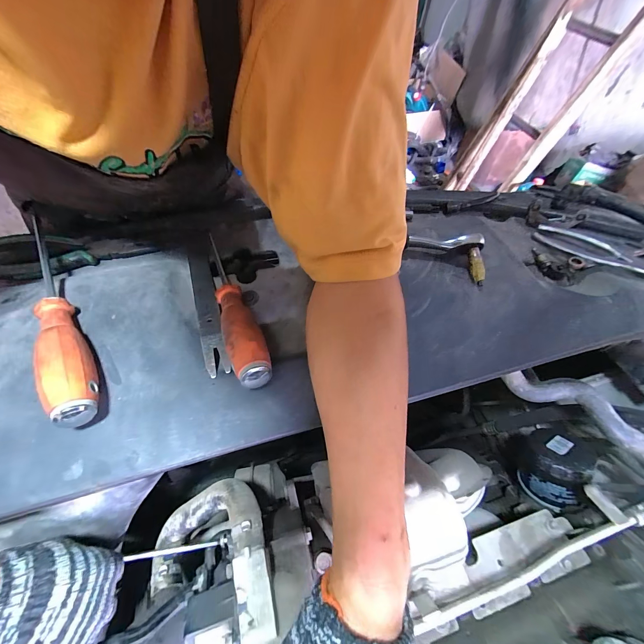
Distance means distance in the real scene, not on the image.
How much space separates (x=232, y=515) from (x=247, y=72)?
335mm

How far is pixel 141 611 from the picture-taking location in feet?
0.913

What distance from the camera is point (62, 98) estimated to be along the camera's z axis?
0.502 ft

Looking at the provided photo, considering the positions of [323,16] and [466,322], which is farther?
[466,322]

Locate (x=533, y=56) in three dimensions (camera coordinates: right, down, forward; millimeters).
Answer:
(911, -1147, 1280)

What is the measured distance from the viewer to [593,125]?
164.0 centimetres

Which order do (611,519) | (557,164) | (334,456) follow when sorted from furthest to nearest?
(557,164) → (611,519) → (334,456)

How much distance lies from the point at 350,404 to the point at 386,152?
16.8 cm

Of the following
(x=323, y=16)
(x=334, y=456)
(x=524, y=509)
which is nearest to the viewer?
(x=323, y=16)

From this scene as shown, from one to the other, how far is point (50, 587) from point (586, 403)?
547 millimetres

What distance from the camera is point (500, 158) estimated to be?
1905 mm

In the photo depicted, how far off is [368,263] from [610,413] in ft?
1.225

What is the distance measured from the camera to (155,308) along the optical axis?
280 mm

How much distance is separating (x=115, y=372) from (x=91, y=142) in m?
0.167

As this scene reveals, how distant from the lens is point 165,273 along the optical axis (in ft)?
1.022

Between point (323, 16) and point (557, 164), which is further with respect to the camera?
point (557, 164)

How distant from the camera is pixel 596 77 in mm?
1123

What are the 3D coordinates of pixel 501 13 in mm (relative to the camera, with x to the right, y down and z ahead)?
(1011, -1738, 1671)

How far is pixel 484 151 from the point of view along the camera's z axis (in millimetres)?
1533

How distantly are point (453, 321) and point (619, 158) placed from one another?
1934mm

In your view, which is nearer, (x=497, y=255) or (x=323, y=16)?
(x=323, y=16)

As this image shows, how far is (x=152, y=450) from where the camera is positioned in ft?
0.713

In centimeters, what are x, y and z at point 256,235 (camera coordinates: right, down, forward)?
(-8.8, -11.7, 39.9)
